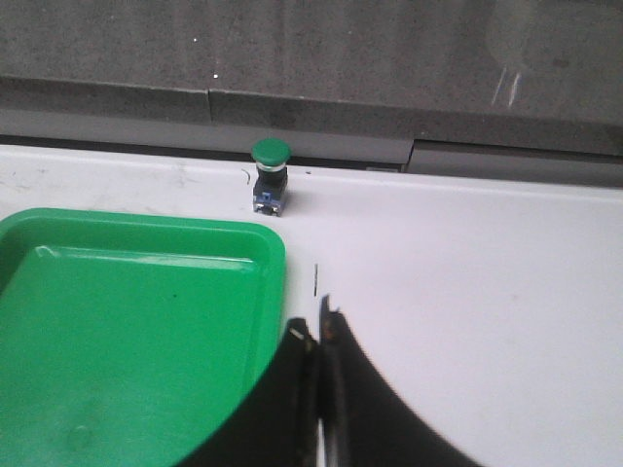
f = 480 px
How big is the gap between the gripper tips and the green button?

36.3 centimeters

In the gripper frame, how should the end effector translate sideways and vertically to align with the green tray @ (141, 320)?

left by 14.6 centimeters, down by 14.9 centimeters

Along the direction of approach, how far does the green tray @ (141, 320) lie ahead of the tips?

25.2 centimeters

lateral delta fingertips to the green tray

left by 14.6 centimeters

